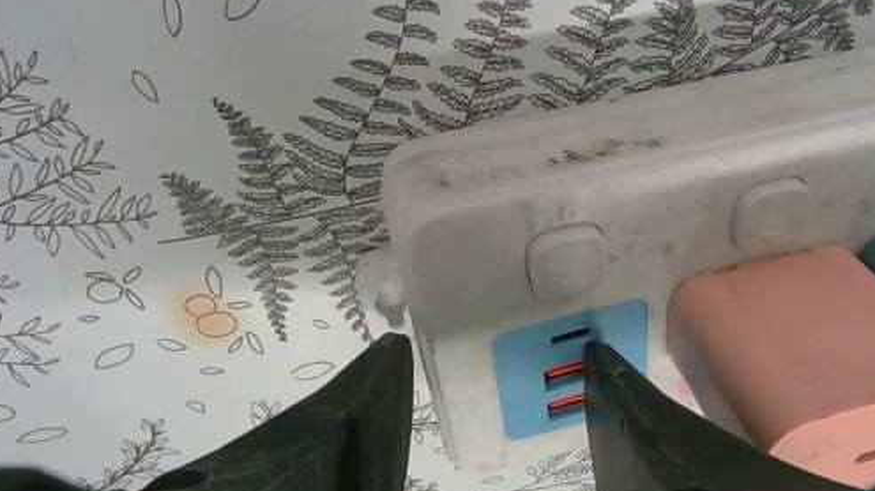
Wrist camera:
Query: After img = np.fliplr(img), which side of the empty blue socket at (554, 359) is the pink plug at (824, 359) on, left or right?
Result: left
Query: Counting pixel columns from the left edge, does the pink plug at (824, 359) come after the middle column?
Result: yes
